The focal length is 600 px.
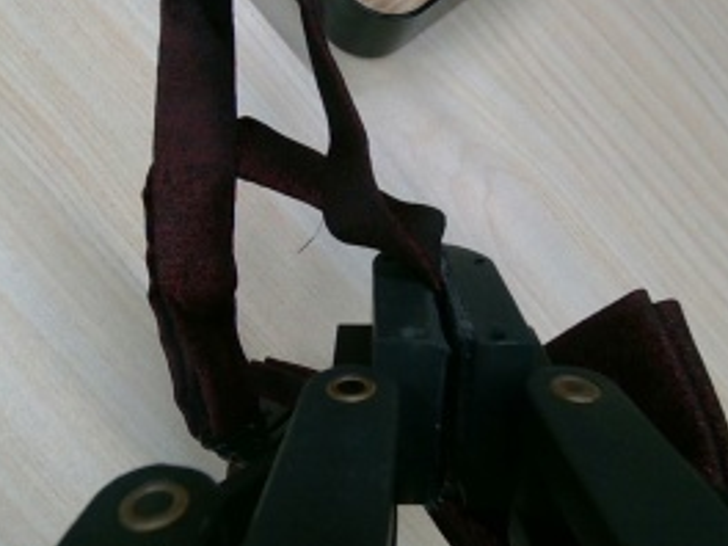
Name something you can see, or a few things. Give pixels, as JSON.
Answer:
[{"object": "dark red bow tie", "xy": [208, 188]}]

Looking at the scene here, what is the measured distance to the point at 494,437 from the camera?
0.080 meters

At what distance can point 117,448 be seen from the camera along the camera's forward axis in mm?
182

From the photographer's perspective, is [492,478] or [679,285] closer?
[492,478]

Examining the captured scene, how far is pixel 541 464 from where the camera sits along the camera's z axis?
6.7 cm

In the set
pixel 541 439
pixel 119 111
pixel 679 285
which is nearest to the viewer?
pixel 541 439

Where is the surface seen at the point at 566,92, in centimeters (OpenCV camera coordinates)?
(8.1, -7.2, 23.6)

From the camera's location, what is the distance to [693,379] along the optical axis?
0.284 feet

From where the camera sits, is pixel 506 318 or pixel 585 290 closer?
pixel 506 318

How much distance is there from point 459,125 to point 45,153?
14.1cm

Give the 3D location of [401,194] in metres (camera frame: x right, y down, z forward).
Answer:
(0.013, -0.028, 0.213)

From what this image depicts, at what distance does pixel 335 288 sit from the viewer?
20.3cm

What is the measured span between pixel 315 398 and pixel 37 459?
14.3 cm

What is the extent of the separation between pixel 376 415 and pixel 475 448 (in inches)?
0.76

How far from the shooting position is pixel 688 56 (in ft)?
0.833

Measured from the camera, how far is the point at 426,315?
87 millimetres

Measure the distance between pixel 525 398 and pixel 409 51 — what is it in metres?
0.179

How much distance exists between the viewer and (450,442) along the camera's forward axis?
0.273 ft
